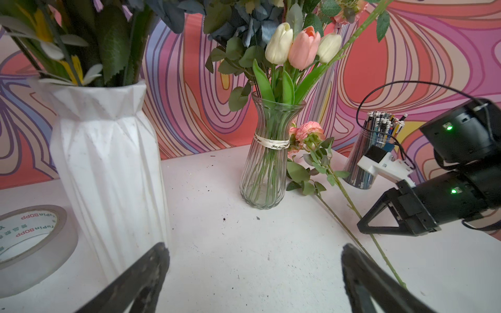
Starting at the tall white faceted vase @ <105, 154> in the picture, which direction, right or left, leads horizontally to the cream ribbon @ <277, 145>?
right
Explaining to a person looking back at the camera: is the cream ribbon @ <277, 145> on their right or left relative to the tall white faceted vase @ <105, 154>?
left
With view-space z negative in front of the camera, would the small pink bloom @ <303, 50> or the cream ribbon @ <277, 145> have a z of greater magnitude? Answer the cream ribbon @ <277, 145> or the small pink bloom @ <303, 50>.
the cream ribbon
